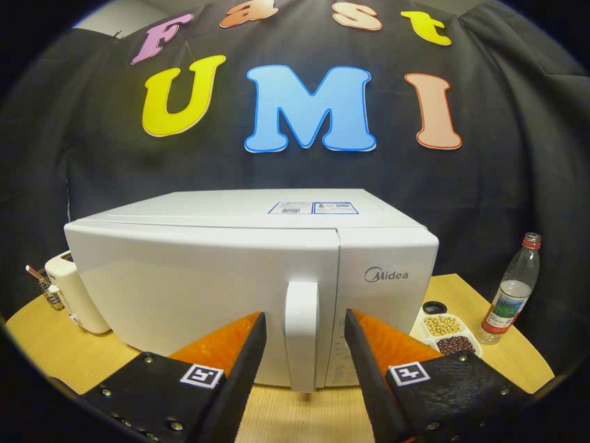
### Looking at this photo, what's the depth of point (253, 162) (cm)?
58.1 centimeters.

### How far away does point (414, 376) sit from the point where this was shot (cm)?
6.0 centimeters.

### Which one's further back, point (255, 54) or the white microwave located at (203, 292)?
Point (255, 54).

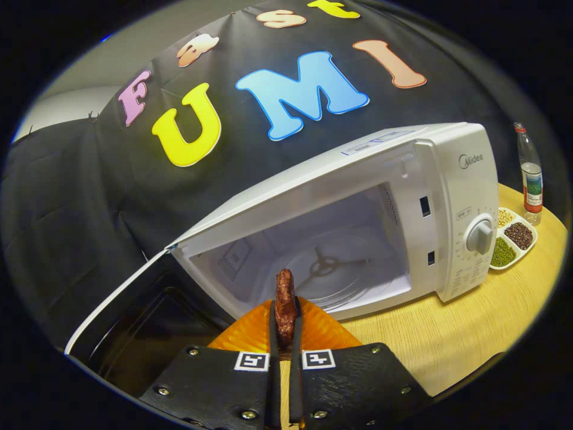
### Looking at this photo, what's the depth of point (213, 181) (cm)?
62.3 centimeters.

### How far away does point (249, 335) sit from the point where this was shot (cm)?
8.3 centimeters.

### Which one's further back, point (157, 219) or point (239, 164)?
Point (157, 219).

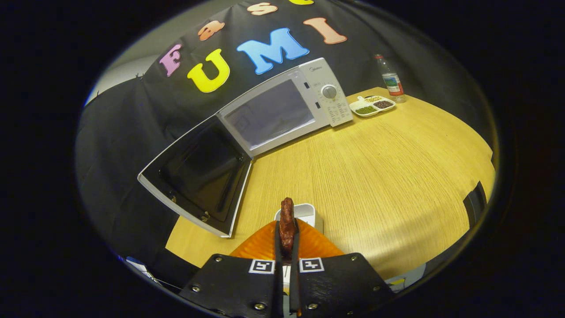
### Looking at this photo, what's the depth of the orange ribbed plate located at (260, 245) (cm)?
9.1 centimeters.

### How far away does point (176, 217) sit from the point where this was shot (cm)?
72.0 centimeters.

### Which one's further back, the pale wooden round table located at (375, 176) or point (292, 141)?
Point (292, 141).

